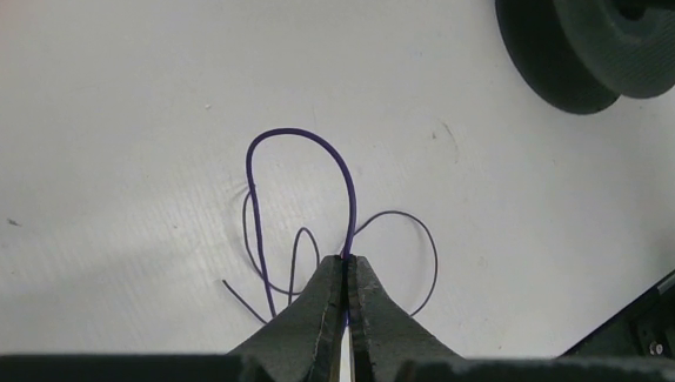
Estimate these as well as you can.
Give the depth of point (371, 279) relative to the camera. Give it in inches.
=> I'd estimate 4.7 in.
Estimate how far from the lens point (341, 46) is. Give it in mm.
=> Around 399 mm.
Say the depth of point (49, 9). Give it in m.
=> About 0.317 m from the camera.
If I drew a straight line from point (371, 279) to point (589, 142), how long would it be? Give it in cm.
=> Straight line: 46.4 cm.
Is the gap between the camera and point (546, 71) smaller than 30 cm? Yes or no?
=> No
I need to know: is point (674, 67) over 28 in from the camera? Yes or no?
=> No
